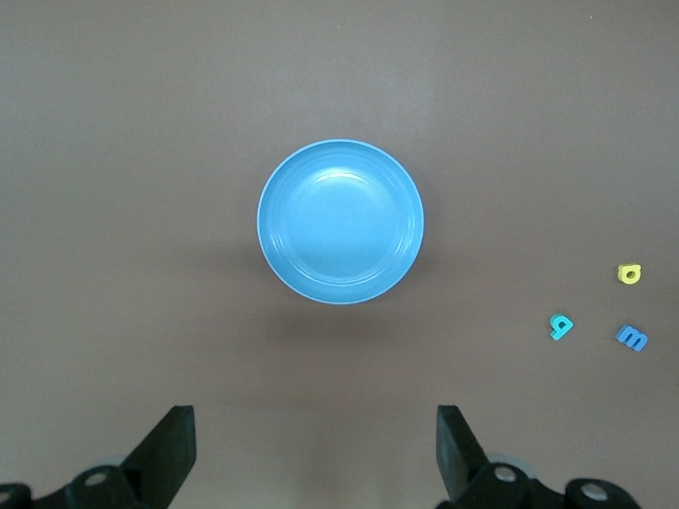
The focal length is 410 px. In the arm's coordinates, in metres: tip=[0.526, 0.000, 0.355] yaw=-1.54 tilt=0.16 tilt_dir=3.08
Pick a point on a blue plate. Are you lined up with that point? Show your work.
Blue plate: at (341, 216)
Spot straight below the gripper: (338, 238)
Gap right in the image: about 0.005 m
Gap up in the image: about 0.027 m
Image right, in the arm's axes = (cos(yaw), sin(yaw)) = (cos(-1.54), sin(-1.54)) = (0.031, -1.000)
Image up, in the arm's axes = (-sin(yaw), cos(yaw)) = (1.000, 0.031)
Move = gap right * image right + gap up * image up = 0.005 * (0.031, -1.000) + 0.027 * (1.000, 0.031) = (0.027, -0.004) m
Target = tip + move = (0.526, 0.000) + (0.027, -0.004) = (0.553, -0.004) m
Distance to move = sqrt(0.027^2 + (-0.004)^2) = 0.027 m
Lined up (within 0.02 m)? 0.027 >= 0.02, so no
